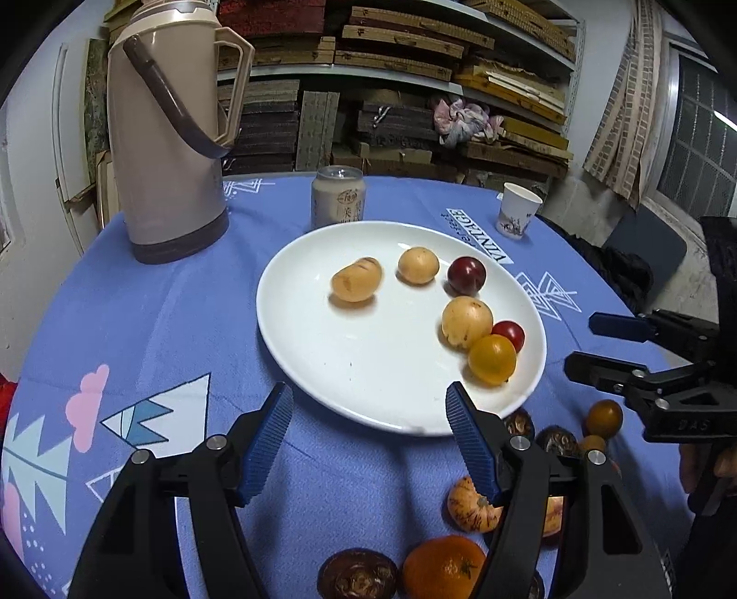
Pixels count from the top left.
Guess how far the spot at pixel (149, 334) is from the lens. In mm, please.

208 millimeters

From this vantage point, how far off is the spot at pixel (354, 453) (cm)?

16.8 centimeters

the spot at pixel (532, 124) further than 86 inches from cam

no

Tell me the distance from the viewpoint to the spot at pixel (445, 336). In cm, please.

23.2 centimeters

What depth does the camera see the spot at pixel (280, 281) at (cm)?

24.1 centimeters

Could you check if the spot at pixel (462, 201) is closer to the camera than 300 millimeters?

no

